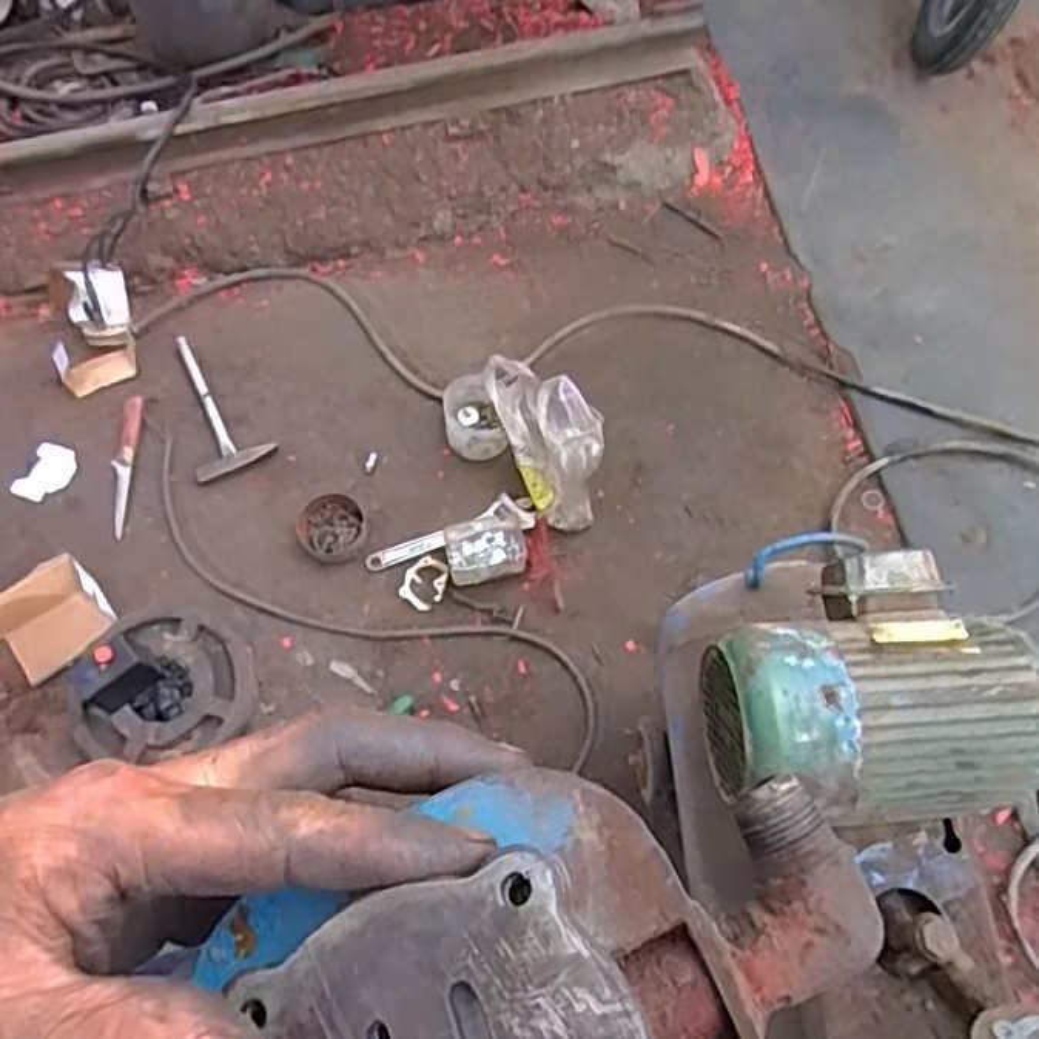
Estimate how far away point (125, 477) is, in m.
1.436
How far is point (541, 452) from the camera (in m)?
1.337
